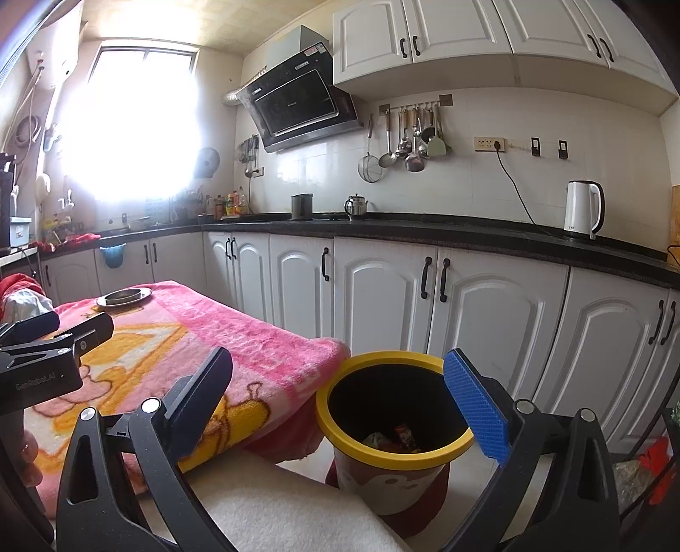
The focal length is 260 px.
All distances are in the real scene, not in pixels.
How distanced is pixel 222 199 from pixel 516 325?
233.2 centimetres

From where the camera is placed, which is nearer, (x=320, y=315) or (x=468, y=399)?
(x=468, y=399)

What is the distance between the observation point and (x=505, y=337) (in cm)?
61.2

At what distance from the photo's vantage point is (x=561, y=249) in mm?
463

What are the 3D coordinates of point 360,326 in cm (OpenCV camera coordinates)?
(8.1, 17.6, 94.6)

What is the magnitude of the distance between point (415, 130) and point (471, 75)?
446mm

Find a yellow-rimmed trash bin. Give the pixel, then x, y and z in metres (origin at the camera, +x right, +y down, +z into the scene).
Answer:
(393,433), at (0.122, 0.341, 0.492)

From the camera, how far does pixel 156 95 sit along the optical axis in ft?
4.89

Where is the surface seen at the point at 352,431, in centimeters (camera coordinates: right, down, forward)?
(3.1, 32.6, 48.8)

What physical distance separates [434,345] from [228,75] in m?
3.06

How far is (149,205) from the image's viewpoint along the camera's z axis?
5.666 ft

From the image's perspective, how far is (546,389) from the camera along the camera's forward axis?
1.746 feet

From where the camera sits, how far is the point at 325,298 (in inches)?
40.62

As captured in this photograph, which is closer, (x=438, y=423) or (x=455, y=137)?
(x=438, y=423)

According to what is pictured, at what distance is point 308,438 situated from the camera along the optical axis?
1.215 feet

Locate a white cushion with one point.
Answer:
(276, 510)

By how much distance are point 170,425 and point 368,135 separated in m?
1.57

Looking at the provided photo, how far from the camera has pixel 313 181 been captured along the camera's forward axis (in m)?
1.68

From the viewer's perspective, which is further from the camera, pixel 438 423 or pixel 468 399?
pixel 438 423
